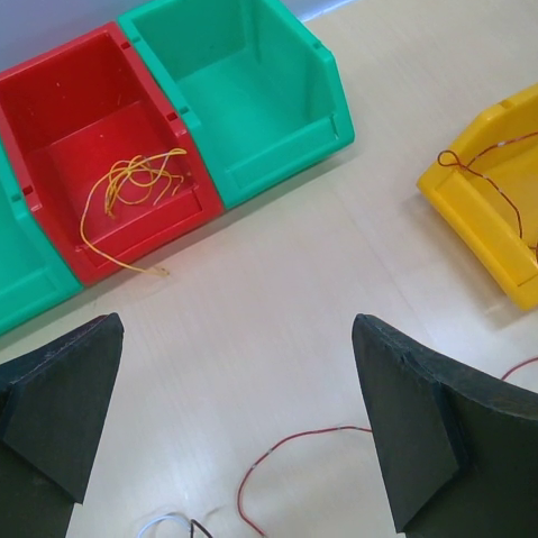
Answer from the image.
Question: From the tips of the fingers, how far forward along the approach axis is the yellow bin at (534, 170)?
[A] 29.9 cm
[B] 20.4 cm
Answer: B

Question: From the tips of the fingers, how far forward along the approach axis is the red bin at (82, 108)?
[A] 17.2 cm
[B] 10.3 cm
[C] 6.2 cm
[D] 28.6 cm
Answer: D

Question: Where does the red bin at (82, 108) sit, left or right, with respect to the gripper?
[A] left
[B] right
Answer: A

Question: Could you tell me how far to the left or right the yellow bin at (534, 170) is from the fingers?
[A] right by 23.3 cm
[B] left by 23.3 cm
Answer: A

